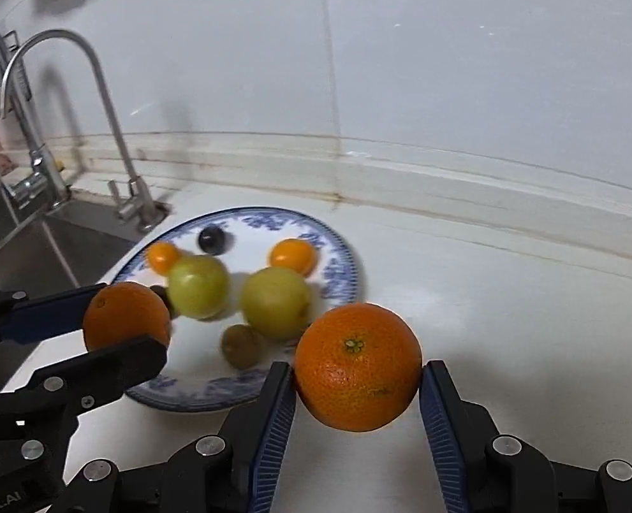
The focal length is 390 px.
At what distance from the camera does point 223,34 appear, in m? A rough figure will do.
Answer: 0.36 m
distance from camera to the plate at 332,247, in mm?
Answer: 326 mm
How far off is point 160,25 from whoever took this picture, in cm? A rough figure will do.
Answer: 38 cm
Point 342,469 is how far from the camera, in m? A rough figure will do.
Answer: 0.19 m
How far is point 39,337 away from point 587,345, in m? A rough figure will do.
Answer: 0.33 m
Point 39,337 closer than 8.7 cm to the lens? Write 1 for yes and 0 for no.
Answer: 0
